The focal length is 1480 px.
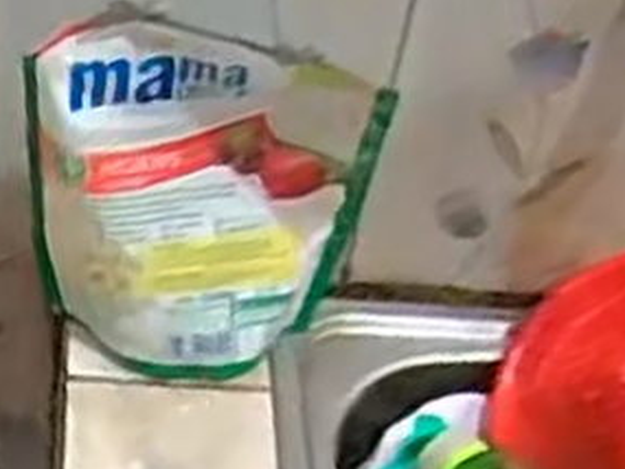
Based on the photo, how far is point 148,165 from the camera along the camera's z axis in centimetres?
86.0

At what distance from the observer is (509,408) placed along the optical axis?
1038 mm

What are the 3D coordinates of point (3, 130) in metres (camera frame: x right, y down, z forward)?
(-0.194, -0.066, 0.919)

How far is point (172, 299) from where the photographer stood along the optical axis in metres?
0.908

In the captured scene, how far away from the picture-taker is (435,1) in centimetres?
87.7

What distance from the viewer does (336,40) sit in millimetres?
881

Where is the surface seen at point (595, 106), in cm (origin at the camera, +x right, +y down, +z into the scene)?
(16.6, -7.7, 93.6)

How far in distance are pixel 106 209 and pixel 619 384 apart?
35.7 cm

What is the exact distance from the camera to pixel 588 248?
101.0cm

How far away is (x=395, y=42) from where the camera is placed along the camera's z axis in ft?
2.945

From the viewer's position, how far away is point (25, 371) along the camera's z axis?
110.4 cm

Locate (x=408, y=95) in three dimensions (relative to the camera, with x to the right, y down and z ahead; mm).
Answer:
(57, -86, 937)

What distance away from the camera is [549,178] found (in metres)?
0.970
